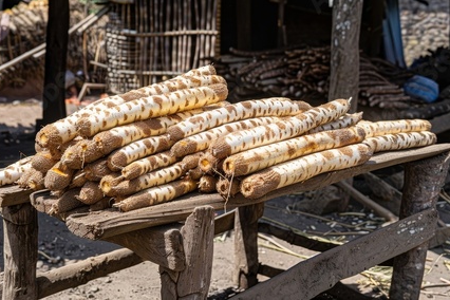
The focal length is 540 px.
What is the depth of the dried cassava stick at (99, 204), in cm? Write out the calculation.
Edges: (89, 208), (111, 200)
Physical size ≈ 10.0 cm
Size in the image = sqrt((111 - 89)^2 + (208 - 200)^2) = 23 px
Distance from the camera = focal length * physical size / size in the image = 540 * 10.0 / 23 = 234.8 cm
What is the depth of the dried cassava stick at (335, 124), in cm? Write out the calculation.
Edges: (305, 133), (362, 114)
Physical size ≈ 34.9 cm
Size in the image = sqrt((362 - 305)^2 + (133 - 114)^2) = 60 px
Distance from the camera = focal length * physical size / size in the image = 540 * 34.9 / 60 = 314.1 cm
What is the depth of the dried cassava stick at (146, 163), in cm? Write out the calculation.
Edges: (121, 175), (173, 156)
Physical size ≈ 23.4 cm
Size in the image = sqrt((173 - 121)^2 + (175 - 156)^2) = 55 px
Distance from the camera = focal length * physical size / size in the image = 540 * 23.4 / 55 = 229.7 cm
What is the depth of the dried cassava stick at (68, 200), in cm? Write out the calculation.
Edges: (49, 214), (81, 188)
Physical size ≈ 16.8 cm
Size in the image = sqrt((81 - 49)^2 + (214 - 188)^2) = 41 px
Distance from the camera = focal length * physical size / size in the image = 540 * 16.8 / 41 = 221.3 cm
